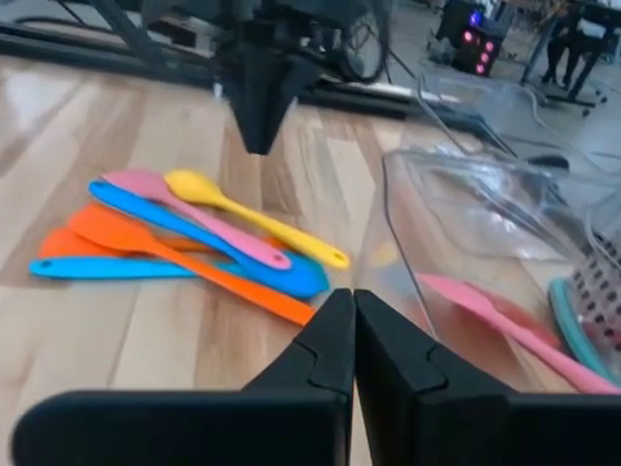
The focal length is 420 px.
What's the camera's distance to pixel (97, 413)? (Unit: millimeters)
34
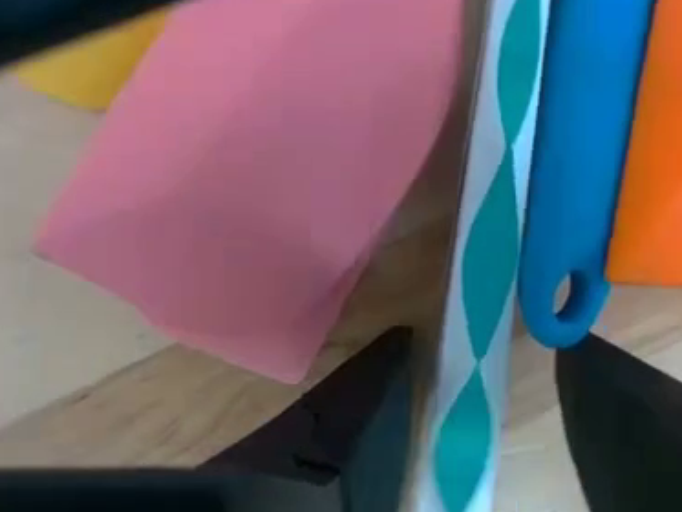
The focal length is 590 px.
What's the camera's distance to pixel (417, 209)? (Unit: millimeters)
103
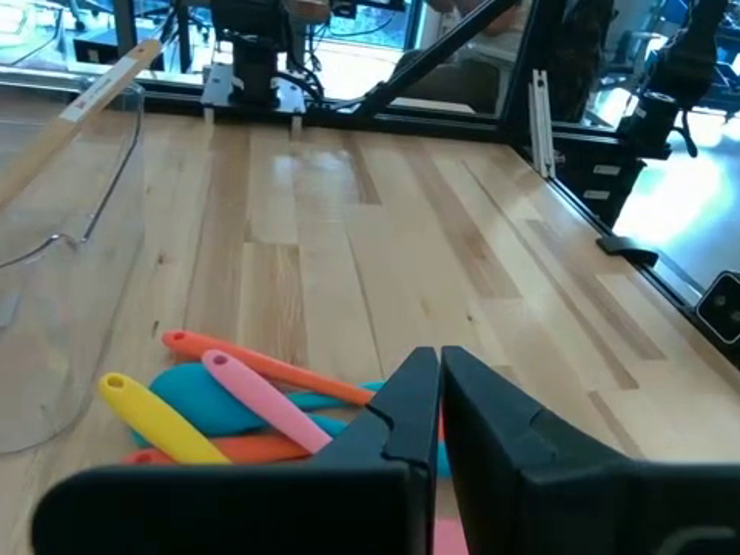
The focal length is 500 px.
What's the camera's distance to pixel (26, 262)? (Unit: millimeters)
195
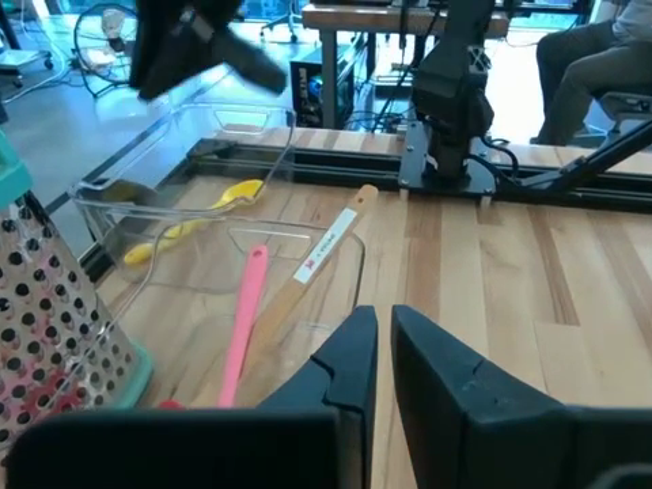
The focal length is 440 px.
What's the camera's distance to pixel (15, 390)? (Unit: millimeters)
255
